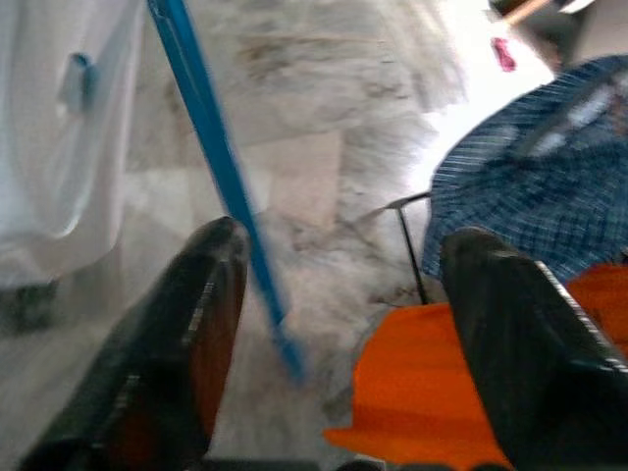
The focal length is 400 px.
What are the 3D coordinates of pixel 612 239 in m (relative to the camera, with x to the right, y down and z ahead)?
(0.337, 0.007, 0.449)

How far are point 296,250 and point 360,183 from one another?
0.322 m

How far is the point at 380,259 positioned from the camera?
1128 mm

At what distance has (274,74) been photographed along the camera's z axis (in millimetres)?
1051

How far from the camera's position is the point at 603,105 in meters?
0.603

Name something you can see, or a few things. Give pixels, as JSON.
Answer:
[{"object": "blue hanger", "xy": [211, 147]}]

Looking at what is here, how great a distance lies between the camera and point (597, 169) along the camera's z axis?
0.527 m

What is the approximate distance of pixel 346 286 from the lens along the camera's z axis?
102.9 centimetres

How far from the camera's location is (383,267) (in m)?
1.126

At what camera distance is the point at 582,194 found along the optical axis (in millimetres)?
509

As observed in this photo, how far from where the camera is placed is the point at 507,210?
0.571m

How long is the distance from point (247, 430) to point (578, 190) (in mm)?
722

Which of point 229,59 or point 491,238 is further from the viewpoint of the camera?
point 229,59

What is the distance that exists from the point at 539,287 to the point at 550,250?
0.493 m

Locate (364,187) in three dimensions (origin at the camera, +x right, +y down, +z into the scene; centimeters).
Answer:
(14.6, -13.2, 116.3)

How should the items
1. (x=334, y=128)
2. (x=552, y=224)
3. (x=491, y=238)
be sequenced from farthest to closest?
(x=334, y=128), (x=552, y=224), (x=491, y=238)

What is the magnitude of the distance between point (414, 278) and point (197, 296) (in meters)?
1.184

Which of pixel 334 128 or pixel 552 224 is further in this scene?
pixel 334 128
